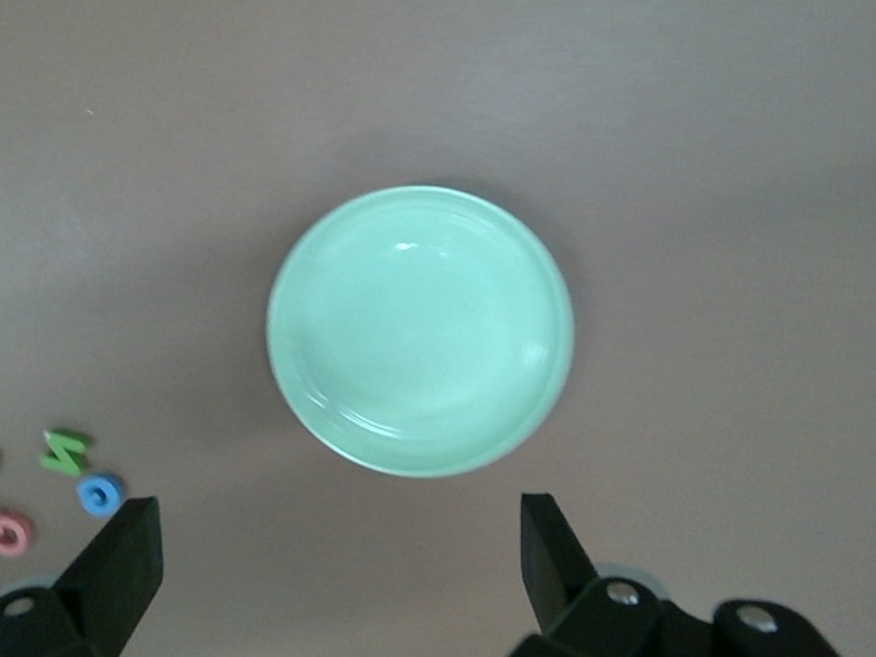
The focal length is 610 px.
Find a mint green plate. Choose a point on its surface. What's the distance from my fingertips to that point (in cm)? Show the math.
Where the fingertips would meet: pixel (340, 506), depth ~ 16.4 cm
Mint green plate: pixel (420, 319), depth ~ 42.2 cm
Forward = object depth - fingertip depth = 42.2 - 16.4 = 25.8 cm
Right of the fingertips ~ 3.8 cm
Down from the fingertips ~ -3.5 cm
Straight-line distance = sqrt(forward**2 + right**2 + down**2) = sqrt(25.8**2 + 3.8**2 + (-3.5)**2) = 26.3 cm
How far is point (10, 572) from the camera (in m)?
0.49
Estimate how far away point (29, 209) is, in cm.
42.9
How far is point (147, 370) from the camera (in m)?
0.45
